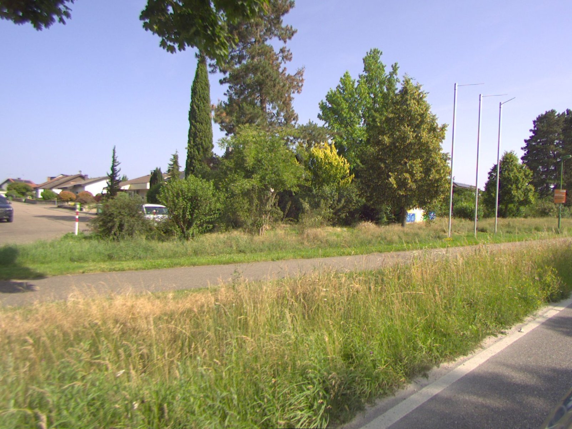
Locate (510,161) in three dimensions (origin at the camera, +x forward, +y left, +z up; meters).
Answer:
(38.79, -25.12, 5.66)

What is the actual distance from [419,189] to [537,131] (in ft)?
191

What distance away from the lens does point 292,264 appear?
842 centimetres

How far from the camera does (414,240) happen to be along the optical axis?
1478cm

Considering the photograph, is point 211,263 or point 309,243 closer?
point 211,263

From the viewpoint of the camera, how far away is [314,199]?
20302 mm

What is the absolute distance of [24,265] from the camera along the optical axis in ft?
23.1

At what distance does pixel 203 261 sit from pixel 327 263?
2940 mm

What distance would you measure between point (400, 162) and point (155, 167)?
23.9m

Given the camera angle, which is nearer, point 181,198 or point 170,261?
point 170,261

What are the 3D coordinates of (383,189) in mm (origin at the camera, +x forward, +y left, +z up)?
(20578, -5704, 1408)

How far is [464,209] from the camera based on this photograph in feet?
116

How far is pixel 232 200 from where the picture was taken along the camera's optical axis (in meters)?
19.2

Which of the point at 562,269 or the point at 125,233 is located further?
the point at 125,233

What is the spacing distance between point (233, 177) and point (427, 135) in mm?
11235

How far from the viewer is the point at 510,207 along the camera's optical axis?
39.5m

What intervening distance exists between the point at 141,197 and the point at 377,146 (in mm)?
13094

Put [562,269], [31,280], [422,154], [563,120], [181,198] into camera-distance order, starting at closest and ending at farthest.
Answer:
[31,280] → [562,269] → [181,198] → [422,154] → [563,120]

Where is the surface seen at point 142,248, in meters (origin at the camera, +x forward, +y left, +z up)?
(9.23, 3.67, -0.85)

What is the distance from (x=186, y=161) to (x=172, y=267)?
2464 cm

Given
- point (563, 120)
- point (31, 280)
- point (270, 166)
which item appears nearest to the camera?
point (31, 280)

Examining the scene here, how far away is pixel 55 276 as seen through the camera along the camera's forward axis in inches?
250

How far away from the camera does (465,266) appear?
599 centimetres
